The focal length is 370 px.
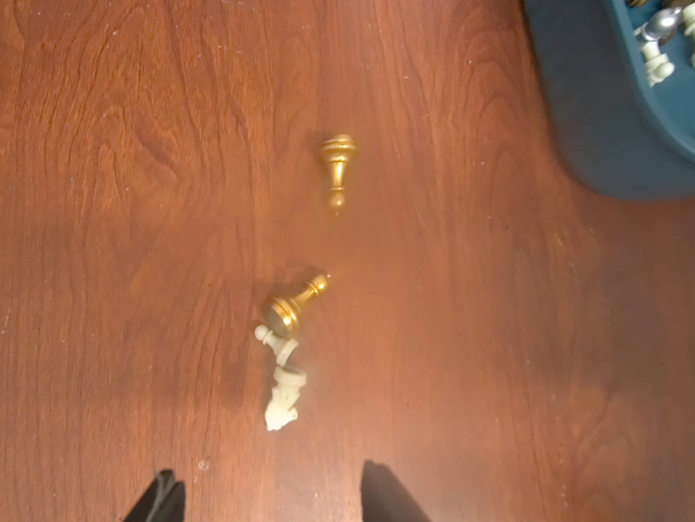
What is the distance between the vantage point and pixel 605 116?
0.243 m

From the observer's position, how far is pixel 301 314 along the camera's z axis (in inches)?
8.45

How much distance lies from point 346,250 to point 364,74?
11.8 cm

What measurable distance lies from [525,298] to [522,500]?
107 millimetres

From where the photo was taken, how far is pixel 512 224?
25.9 cm

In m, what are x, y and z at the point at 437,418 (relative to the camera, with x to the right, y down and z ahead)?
(0.049, 0.084, 0.223)

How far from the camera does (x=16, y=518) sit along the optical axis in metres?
0.158

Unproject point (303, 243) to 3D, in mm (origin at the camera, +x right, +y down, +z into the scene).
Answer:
(-28, -10, 224)

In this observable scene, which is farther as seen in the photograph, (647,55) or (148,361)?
(647,55)

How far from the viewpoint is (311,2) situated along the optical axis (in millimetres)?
262

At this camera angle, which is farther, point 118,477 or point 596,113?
point 596,113

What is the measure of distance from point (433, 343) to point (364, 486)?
144 mm

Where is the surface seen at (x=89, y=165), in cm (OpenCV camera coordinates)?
(-15.9, -5.5, 20.2)

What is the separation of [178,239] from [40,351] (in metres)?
0.095

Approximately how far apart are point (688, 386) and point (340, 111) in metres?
0.263

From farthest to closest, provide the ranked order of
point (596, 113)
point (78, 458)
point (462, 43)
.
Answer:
1. point (462, 43)
2. point (596, 113)
3. point (78, 458)

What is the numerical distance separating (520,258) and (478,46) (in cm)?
14.3

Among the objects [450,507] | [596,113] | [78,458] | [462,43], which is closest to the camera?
[78,458]

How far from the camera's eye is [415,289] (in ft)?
0.772

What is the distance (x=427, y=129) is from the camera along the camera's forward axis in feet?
0.854

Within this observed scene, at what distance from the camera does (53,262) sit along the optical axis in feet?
0.609

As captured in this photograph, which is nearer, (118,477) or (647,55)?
(118,477)

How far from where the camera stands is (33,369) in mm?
173
